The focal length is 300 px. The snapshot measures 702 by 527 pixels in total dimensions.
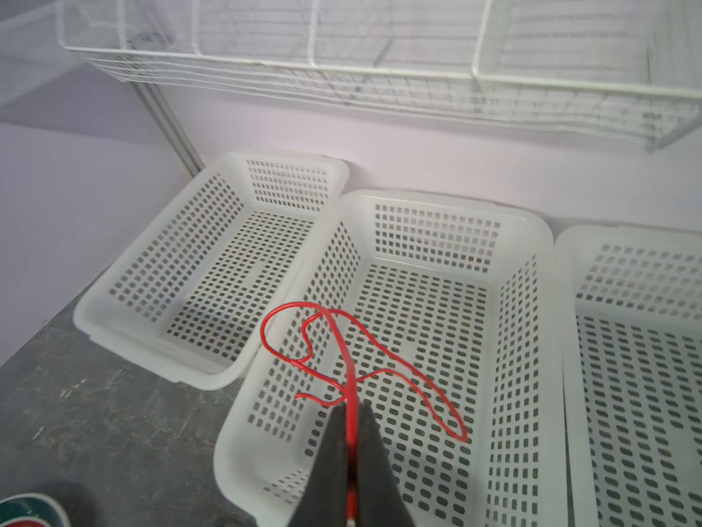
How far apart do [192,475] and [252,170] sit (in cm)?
43.3

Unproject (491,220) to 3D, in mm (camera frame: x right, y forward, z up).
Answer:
(172, 364, 50)

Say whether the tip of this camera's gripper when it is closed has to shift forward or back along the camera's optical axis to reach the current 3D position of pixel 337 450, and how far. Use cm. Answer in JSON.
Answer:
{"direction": "back", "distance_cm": 2.2}

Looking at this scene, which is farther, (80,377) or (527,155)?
(80,377)

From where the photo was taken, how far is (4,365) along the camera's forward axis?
47.4 cm

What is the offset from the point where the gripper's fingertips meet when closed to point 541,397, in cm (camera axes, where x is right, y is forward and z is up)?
(15.9, 15.3, -5.6)

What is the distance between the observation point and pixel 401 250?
443 mm

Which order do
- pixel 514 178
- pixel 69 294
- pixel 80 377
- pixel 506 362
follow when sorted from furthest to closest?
pixel 69 294, pixel 80 377, pixel 514 178, pixel 506 362

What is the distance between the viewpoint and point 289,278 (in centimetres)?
34.9

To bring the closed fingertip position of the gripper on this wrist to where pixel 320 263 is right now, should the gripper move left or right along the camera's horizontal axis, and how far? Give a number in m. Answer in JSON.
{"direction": "left", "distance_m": 0.036}

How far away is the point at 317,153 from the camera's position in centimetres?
50.2

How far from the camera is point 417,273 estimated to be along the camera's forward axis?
0.441 meters

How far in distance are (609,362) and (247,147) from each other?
64.4cm

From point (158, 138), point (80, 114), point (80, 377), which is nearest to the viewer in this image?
point (80, 377)

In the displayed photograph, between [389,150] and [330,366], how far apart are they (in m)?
0.295

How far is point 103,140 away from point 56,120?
7.0cm

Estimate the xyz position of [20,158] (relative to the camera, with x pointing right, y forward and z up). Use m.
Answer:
(-0.535, 0.468, 0.159)

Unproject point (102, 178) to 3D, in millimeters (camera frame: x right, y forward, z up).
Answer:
(-489, 571, 156)

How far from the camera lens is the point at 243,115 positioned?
0.523 metres

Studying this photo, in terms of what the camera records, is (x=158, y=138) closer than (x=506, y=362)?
No

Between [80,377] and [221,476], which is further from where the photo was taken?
[80,377]

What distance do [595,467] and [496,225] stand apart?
0.803 feet

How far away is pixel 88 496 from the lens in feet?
1.146

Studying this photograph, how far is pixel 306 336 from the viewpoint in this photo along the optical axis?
347 millimetres

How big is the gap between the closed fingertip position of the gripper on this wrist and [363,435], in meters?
0.019

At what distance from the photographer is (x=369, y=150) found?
0.448 m

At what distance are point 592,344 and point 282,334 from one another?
0.358m
